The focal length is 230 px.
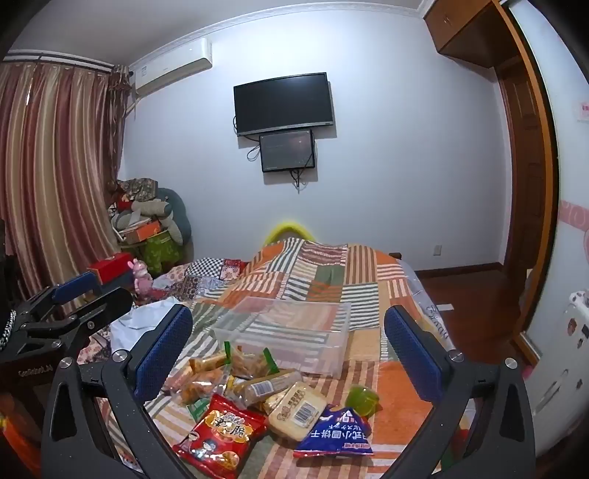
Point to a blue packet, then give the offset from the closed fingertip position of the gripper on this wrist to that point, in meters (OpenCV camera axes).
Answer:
(335, 432), offset (0.054, 0.184, 0.066)

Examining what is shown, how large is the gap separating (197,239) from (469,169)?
2486 millimetres

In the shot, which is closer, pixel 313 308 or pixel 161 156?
pixel 313 308

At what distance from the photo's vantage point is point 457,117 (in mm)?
1272

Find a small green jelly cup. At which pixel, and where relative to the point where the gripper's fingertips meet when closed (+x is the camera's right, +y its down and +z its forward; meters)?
[362,399], offset (0.105, 0.185, 0.128)

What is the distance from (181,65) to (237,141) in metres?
0.94

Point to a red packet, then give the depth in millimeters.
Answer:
(221,435), 204 millimeters

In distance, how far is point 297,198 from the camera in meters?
1.72

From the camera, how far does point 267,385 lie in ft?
0.95

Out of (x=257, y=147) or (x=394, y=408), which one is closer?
(x=394, y=408)

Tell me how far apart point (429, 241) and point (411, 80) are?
53.35 inches

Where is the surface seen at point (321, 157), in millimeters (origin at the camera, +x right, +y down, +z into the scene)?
(244, -644, 1594)

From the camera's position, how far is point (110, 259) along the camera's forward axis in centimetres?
102.6

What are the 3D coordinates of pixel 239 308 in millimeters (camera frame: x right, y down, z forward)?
(-114, 148, 508)

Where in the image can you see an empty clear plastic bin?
(291,328)

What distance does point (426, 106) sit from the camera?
1310 millimetres

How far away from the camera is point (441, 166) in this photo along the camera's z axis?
4.733 ft

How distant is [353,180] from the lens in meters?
1.61

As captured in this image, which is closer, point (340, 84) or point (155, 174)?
point (340, 84)

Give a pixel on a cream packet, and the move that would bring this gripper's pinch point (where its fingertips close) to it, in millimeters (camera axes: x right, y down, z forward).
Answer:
(298, 409), offset (12, 167, 99)

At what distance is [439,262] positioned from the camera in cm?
168.8

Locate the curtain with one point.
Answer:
(55,166)

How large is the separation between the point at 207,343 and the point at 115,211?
6.383 feet
